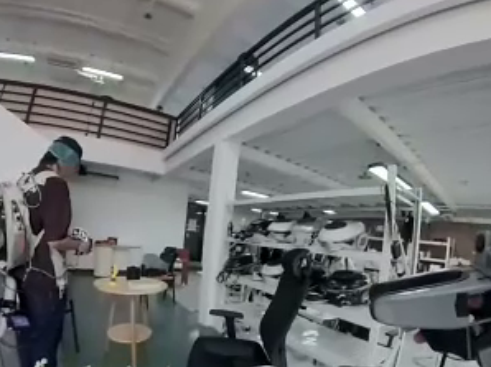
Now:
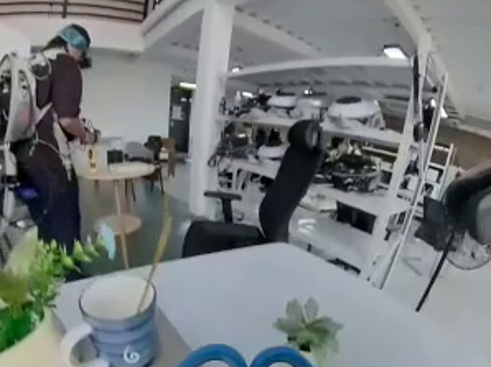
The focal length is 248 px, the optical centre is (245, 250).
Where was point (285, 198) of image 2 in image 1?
[279, 320]
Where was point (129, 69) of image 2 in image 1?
[152, 188]
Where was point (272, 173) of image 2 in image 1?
[272, 291]
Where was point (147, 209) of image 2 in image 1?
[159, 316]
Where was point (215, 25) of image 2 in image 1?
[223, 160]
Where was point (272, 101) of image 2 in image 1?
[272, 226]
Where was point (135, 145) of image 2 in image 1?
[152, 257]
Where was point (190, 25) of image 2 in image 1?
[204, 156]
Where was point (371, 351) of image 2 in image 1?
out of view
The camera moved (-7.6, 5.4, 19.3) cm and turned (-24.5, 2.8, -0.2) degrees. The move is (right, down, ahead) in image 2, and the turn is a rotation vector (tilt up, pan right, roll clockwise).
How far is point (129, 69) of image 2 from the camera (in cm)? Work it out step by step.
Same point in image 1: (152, 188)
Lens distortion: too large to triangulate
Depth by eye ≈ 426.6 cm
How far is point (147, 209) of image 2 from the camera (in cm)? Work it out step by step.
Same point in image 1: (159, 316)
Lens distortion: small
With the camera's turn undone = (159, 316) rotated by (24.5, -2.8, 0.2) degrees = (147, 208)
Shift in y = 208 − 209 = -1 px, too small to triangulate
Depth by eye ≈ 305.3 cm
